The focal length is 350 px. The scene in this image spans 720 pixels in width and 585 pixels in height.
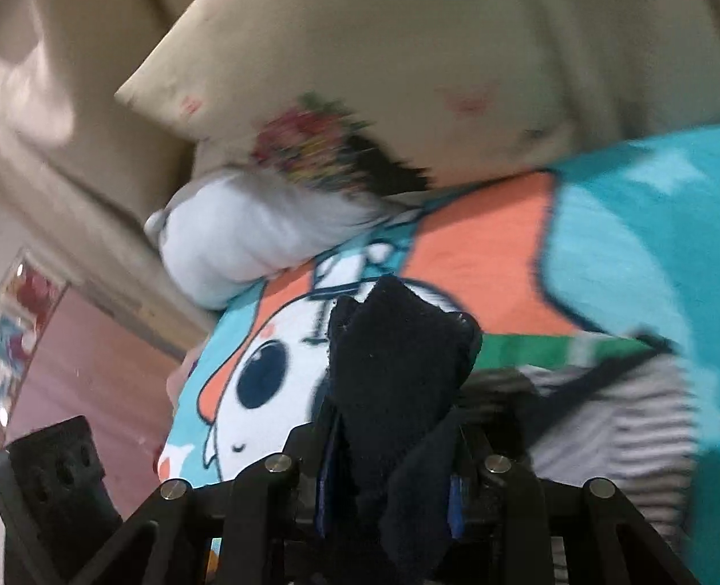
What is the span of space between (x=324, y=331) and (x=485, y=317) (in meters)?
0.164

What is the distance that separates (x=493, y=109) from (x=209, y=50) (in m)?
0.219

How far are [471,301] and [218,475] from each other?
1.003 ft

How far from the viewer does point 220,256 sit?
17.78 inches

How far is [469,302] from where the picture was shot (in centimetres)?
22.3

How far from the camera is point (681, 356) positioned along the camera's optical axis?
0.107 metres

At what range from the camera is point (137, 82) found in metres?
0.256

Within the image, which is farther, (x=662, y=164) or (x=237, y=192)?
(x=237, y=192)

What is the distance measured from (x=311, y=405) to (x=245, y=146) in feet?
0.793

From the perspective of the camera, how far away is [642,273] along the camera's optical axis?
14.3cm

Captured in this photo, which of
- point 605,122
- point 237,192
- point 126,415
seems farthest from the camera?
point 126,415

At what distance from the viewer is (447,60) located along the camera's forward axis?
186 mm

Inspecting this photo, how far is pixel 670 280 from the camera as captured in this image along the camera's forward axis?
0.421 ft

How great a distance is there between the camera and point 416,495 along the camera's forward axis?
0.074 m

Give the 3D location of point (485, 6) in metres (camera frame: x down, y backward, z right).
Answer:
(-0.174, -0.150, 0.072)

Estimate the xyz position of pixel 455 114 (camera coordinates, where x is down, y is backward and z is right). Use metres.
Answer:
(-0.130, -0.224, 0.067)

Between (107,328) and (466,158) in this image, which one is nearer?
(466,158)

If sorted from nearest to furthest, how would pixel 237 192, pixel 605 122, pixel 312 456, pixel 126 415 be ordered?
pixel 312 456 < pixel 605 122 < pixel 237 192 < pixel 126 415

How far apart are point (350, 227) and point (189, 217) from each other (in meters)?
0.229

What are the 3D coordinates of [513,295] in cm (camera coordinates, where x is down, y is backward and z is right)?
(0.2, -20.1, 9.4)

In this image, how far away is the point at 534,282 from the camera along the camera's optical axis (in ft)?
0.639

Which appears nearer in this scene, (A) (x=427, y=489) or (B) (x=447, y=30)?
(A) (x=427, y=489)

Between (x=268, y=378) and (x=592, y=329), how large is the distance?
0.304m
